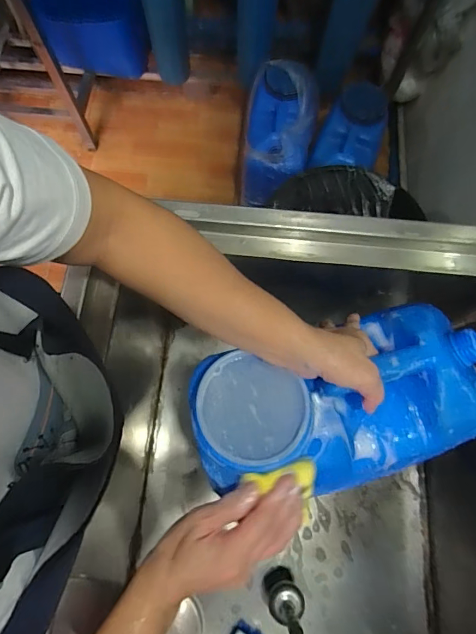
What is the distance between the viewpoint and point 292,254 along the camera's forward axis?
1.630 feet

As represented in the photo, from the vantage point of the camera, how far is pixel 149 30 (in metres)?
1.125

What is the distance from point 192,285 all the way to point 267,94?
3.034ft

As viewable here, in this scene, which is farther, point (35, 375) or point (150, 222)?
point (150, 222)

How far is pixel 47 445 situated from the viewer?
28.2 centimetres

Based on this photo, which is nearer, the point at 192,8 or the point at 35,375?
the point at 35,375

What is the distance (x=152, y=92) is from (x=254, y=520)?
155.4cm

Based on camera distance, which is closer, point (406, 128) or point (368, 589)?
point (368, 589)

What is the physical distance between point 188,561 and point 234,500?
59 millimetres

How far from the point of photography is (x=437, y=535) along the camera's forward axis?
0.777 meters

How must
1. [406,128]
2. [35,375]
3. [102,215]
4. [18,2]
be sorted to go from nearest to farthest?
1. [35,375]
2. [102,215]
3. [18,2]
4. [406,128]

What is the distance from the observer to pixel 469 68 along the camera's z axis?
3.495 feet

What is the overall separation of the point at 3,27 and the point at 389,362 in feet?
5.384

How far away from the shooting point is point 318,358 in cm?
38.3

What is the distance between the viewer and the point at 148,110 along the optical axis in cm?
149.1

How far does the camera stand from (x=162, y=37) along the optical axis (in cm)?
115.3

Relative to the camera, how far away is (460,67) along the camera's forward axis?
109.8 cm

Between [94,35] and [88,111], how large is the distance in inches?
16.13

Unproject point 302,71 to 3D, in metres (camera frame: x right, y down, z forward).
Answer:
(0.179, -0.690, 1.084)

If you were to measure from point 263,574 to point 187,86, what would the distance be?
153.8 cm

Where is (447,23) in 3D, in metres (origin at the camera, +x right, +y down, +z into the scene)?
(0.553, -0.776, 1.016)

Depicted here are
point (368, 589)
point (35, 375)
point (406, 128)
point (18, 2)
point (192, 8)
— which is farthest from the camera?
point (192, 8)

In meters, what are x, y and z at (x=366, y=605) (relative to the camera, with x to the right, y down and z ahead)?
(0.211, 0.473, 0.754)
